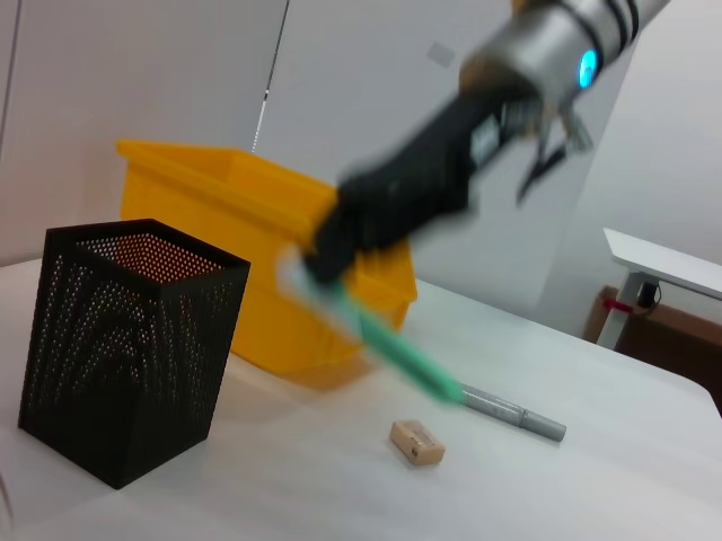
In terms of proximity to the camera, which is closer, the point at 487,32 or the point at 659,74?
the point at 487,32

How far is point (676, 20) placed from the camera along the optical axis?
238.5cm

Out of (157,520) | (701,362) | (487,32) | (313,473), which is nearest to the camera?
(157,520)

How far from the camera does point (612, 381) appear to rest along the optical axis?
687mm

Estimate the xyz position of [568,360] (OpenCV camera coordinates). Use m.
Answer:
(0.220, 0.089, 0.709)

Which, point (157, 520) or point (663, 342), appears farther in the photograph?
point (663, 342)

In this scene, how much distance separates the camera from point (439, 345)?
0.649 metres

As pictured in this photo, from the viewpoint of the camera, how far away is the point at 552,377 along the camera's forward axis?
65.1cm

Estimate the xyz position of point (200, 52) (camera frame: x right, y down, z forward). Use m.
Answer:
(-0.158, -0.228, 0.712)

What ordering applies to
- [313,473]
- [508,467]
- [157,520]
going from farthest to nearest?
[508,467]
[313,473]
[157,520]

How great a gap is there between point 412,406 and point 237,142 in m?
0.472

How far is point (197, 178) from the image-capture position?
48.3cm

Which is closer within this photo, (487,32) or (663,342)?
(487,32)

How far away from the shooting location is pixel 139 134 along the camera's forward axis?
666 mm

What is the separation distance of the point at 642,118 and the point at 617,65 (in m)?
1.896

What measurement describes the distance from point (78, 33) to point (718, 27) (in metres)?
2.405

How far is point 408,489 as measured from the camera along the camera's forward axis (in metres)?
0.409

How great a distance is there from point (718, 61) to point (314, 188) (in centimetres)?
228.6

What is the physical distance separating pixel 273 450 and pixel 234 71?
1.698 ft

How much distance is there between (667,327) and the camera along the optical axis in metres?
2.346

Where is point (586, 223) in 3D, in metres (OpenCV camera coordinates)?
(0.879, -0.189, 2.613)

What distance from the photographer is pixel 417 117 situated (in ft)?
2.755

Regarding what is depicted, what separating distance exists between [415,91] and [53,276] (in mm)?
593
